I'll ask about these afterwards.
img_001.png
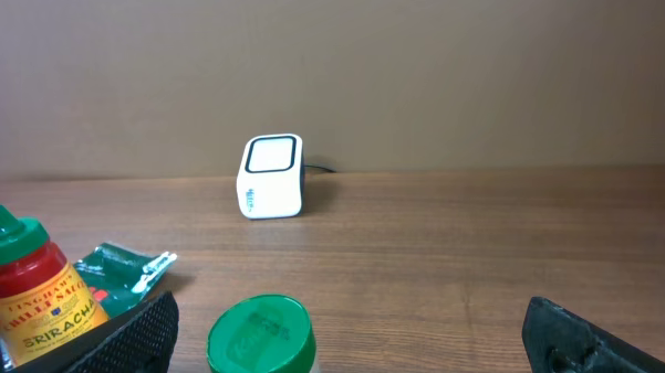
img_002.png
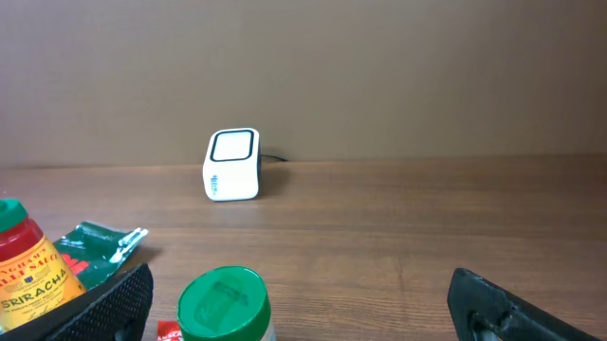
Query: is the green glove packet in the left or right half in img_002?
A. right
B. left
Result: B
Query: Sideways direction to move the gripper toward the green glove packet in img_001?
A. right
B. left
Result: B
